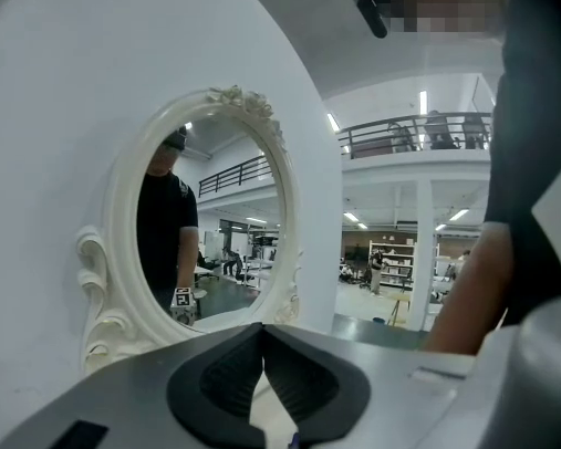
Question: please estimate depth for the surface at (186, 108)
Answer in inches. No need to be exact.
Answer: 11 in

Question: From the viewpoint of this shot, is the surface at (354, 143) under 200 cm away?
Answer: No

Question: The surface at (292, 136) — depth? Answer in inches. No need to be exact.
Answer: 25 in

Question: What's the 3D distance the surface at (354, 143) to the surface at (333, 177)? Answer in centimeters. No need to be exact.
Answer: 280 cm

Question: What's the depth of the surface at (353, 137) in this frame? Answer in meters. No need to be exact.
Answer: 3.25 m

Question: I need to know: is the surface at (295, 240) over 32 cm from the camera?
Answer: Yes

